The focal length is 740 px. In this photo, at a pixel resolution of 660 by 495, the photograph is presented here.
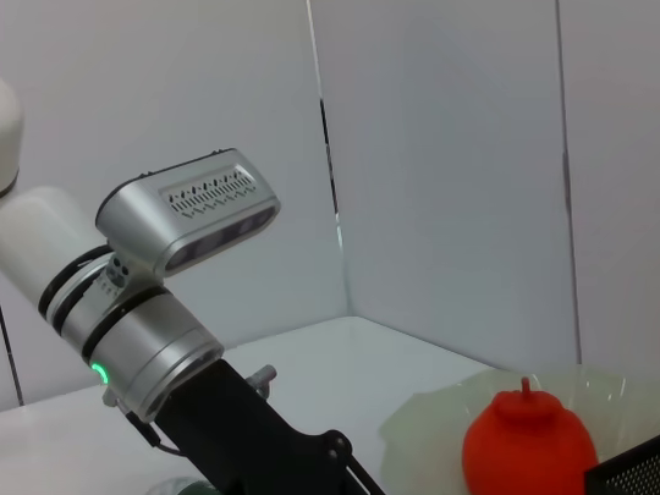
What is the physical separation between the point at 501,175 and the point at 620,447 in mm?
257

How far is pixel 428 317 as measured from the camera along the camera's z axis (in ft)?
2.67

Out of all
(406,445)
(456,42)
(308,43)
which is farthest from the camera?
(308,43)

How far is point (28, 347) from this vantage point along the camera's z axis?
0.82 m

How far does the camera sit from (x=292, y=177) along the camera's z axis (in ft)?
3.03

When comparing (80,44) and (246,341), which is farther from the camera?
(246,341)

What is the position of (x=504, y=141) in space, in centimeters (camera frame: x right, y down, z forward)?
(15.2, -9.3, 64.2)

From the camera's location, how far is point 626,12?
1.649ft

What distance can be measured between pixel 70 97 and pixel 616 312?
589 millimetres

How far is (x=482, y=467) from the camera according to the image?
0.47 meters

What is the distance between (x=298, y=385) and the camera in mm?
751

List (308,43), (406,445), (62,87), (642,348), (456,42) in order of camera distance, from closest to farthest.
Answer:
(406,445) < (642,348) < (456,42) < (62,87) < (308,43)

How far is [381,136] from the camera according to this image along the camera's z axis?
820mm

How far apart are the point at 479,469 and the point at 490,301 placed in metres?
0.27

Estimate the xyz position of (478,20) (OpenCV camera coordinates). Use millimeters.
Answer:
(128, -196, 639)

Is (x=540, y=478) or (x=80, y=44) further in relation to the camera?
(x=80, y=44)

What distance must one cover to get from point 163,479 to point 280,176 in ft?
1.41

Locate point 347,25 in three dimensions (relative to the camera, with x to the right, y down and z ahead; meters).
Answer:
(0.020, -0.248, 0.833)

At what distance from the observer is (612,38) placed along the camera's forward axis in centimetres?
51.8

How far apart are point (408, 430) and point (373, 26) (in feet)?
1.50

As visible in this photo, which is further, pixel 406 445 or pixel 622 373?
pixel 622 373

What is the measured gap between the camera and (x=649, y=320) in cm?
54.1

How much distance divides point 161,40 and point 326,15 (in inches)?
7.46
